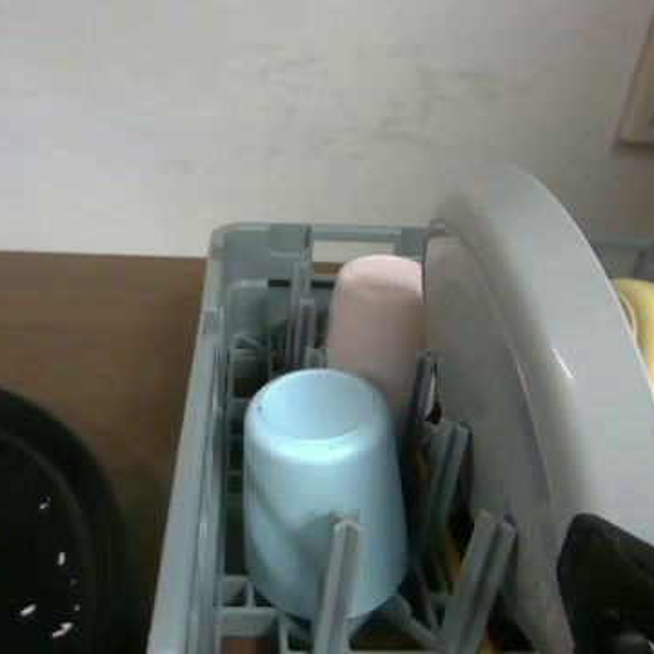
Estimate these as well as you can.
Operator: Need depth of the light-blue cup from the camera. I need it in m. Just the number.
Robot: 0.209
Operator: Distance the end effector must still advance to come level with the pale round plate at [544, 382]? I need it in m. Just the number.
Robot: 0.053
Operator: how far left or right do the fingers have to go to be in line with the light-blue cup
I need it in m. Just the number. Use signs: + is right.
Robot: +0.019
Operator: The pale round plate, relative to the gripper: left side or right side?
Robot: right
